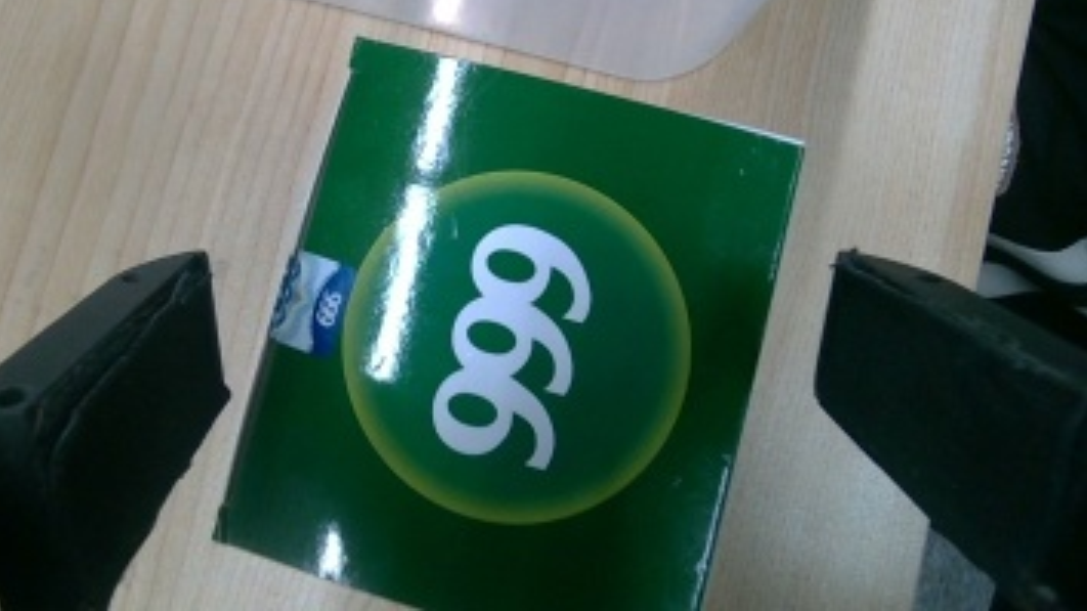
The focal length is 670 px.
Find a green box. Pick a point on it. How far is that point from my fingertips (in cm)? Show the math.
Where the fingertips would meet: pixel (505, 287), depth ≈ 11.4 cm
Green box: pixel (489, 434), depth ≈ 10.3 cm
Ahead = object depth − fingertip depth = 10.3 − 11.4 = -1.1 cm
Right of the fingertips ≈ -0.3 cm
Down from the fingertips ≈ 2.2 cm
Distance = √(ahead² + right² + down²) = √((-1.1)² + (-0.3)² + 2.2²) = 2.5 cm
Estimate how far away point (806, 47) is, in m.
0.181
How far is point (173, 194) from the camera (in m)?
0.192
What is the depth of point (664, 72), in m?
0.179
